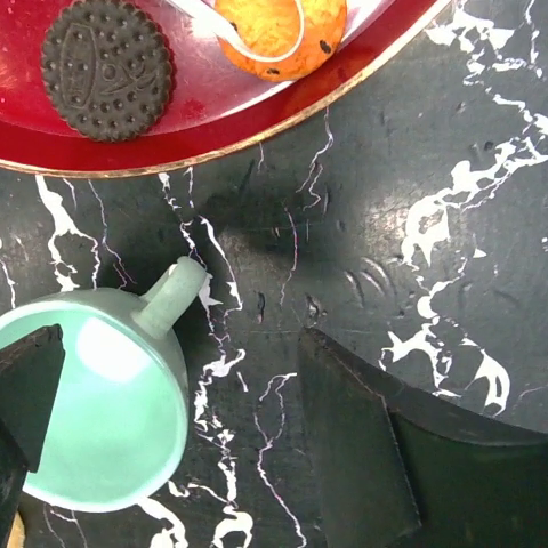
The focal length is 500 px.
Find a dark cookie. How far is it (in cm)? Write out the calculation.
Position in the image: (107, 69)
Endpoints: (42, 71), (172, 71)
Apparent span = 172 − 42 = 130 px
Real span ≈ 4.9 cm
Depth = focal length × real span / apparent span = 500 × 4.9 / 130 = 18.8 cm
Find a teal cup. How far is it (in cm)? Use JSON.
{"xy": [101, 399], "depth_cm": 22.2}
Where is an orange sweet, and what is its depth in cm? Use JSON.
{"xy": [279, 29], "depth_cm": 15.7}
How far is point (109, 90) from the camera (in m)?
0.181
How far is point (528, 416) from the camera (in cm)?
21.0
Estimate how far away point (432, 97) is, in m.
0.170
